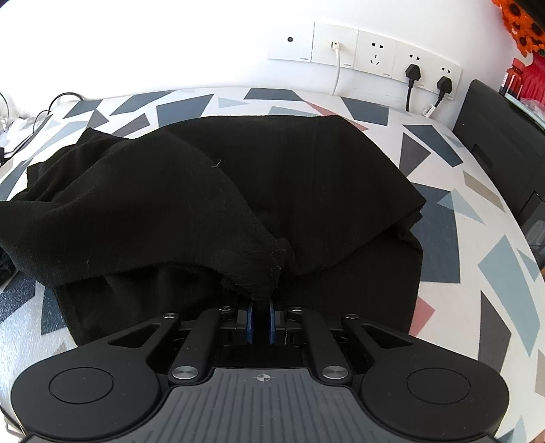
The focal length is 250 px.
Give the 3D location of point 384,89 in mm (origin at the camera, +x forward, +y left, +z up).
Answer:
(441, -274, 322)

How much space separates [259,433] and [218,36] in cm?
57.4

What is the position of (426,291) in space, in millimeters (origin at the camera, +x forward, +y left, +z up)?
(181, -143, -46)

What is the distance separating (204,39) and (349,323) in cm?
55.6

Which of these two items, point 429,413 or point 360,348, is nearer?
point 429,413

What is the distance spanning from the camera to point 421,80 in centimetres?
39.7

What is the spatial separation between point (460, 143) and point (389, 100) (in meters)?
0.185

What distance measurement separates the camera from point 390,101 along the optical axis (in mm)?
458

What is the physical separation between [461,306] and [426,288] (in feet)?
0.140

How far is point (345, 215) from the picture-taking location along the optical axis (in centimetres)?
17.0

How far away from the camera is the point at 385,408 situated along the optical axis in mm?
41

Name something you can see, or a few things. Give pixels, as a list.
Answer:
- black cabinet (504, 136)

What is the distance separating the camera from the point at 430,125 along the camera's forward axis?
1.400 ft

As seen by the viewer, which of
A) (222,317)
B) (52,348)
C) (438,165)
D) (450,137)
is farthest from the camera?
(450,137)

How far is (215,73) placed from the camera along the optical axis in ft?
1.538

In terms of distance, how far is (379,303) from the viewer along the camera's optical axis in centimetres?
15.5

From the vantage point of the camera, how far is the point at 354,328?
79mm

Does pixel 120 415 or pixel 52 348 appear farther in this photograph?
pixel 52 348
